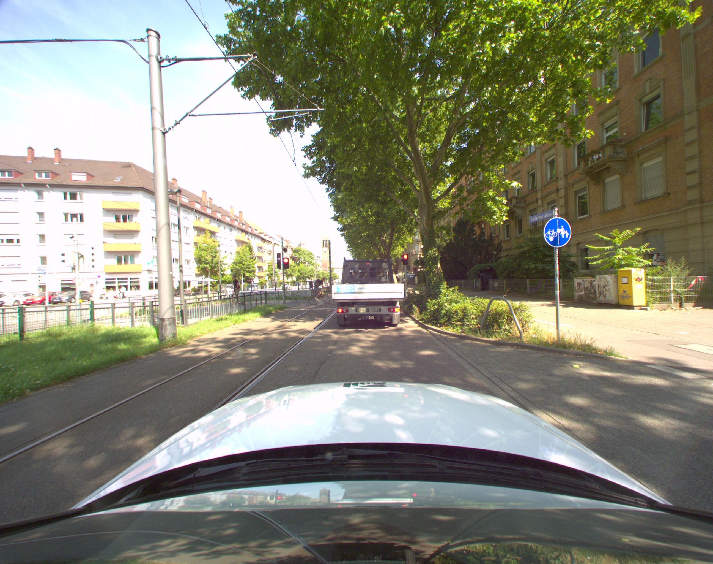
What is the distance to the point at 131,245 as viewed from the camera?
121ft

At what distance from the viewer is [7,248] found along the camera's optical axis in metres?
34.7

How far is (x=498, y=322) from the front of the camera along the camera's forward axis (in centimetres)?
651

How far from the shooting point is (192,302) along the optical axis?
9211 millimetres

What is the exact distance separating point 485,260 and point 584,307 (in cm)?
1698

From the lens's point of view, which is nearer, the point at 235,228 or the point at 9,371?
the point at 9,371

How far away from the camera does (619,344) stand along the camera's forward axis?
5.30 meters

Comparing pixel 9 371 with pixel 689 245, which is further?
pixel 689 245

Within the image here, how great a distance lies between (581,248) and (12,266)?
2504 inches

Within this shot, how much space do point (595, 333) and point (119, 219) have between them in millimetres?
50965

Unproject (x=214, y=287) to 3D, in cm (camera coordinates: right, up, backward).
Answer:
(-2705, -129, -4899)

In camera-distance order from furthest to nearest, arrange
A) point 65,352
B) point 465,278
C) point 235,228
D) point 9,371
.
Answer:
point 235,228 > point 465,278 > point 65,352 > point 9,371

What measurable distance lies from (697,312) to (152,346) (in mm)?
14842

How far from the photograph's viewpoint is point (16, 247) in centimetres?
3491

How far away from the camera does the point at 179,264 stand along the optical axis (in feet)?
148

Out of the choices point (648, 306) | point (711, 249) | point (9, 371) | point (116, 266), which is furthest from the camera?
point (116, 266)

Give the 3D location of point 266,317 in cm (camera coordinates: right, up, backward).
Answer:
(-408, -155, -1150)

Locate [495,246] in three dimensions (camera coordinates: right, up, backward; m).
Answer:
(13.38, 3.40, -26.72)

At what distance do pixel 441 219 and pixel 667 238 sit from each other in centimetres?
1104

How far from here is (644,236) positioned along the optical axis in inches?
576

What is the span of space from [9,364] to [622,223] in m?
24.7

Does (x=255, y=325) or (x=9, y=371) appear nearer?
(x=9, y=371)

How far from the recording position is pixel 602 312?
28.6ft
